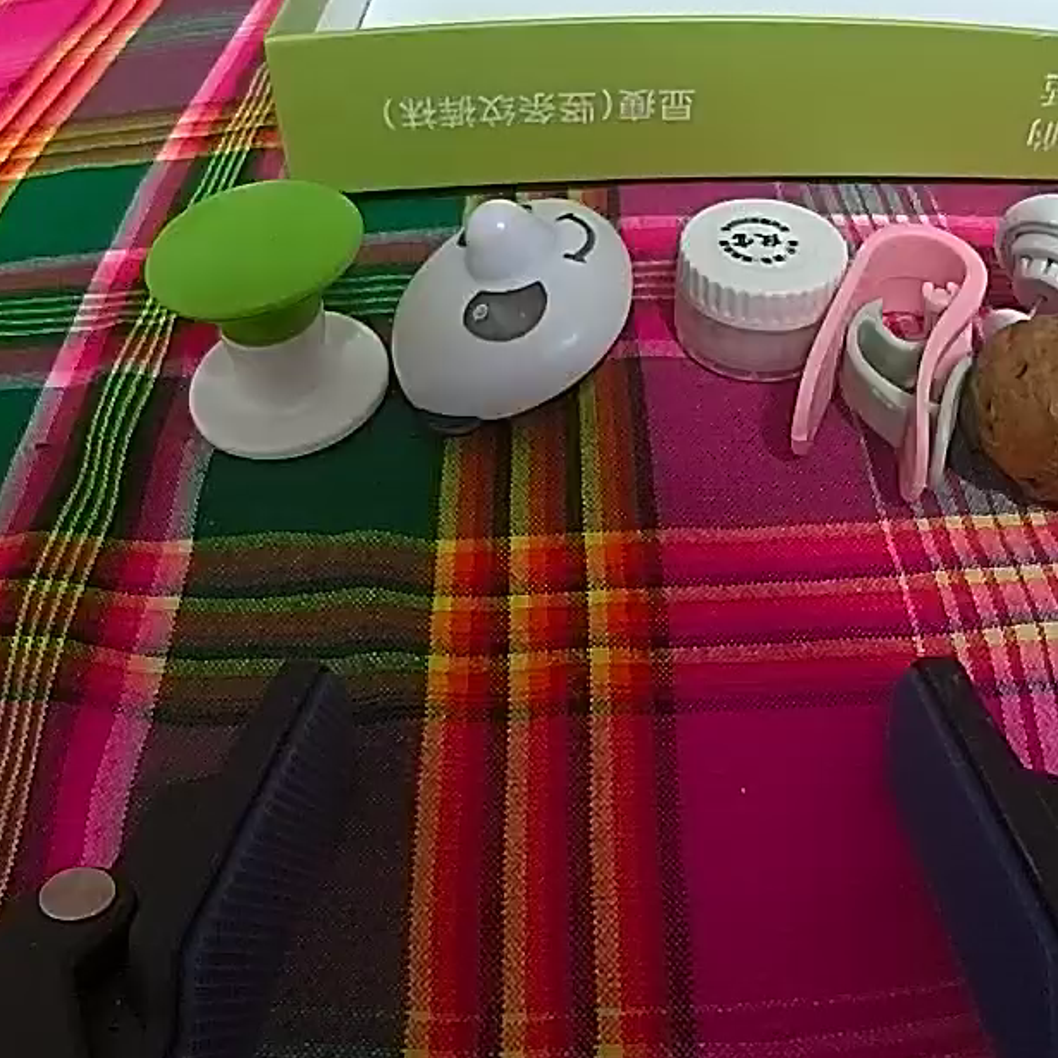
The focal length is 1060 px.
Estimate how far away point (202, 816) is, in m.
0.084
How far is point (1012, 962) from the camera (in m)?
0.074
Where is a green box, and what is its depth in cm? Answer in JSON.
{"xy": [597, 23], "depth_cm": 18.2}
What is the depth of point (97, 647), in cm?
13.0
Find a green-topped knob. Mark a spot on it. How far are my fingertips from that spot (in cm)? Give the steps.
Where the fingertips would meet: pixel (619, 688), depth ≈ 13.1 cm
Green-topped knob: pixel (291, 381), depth ≈ 15.7 cm
Ahead = object depth - fingertip depth = 15.7 - 13.1 = 2.6 cm
Right of the fingertips ≈ -5.0 cm
Down from the fingertips ≈ -4.0 cm
Total distance = sqrt(ahead^2 + right^2 + down^2) = sqrt(2.6^2 + (-5.0)^2 + (-4.0)^2) = 6.9 cm
